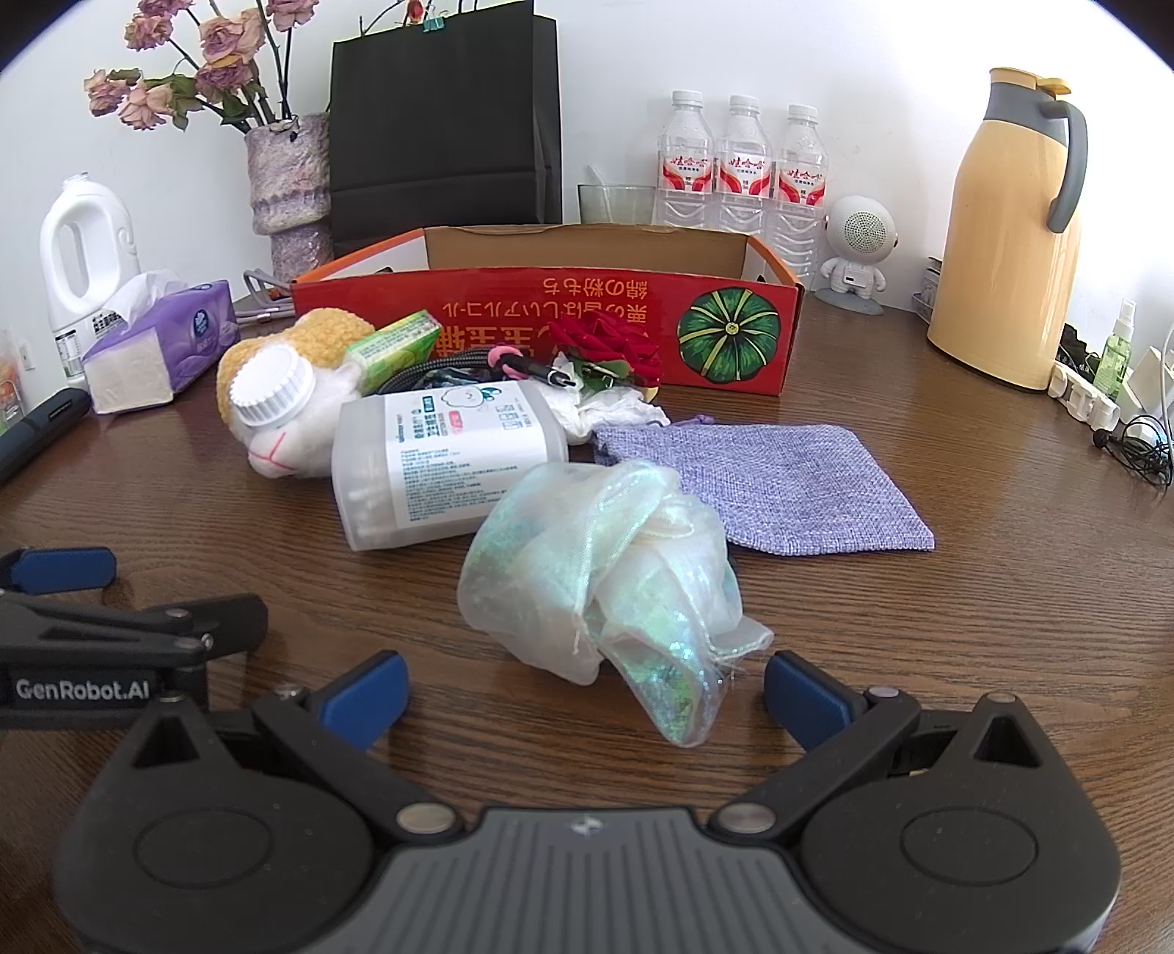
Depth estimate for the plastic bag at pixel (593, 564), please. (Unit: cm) about 10.9 cm
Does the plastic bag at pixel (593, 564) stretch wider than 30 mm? yes
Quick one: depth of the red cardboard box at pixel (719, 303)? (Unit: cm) about 27.6 cm
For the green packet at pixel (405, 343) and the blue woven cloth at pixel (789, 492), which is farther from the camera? the green packet
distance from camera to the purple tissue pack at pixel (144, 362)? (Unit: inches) about 11.9 in
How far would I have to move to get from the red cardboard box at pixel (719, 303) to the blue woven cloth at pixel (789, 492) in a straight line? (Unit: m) about 0.122 m
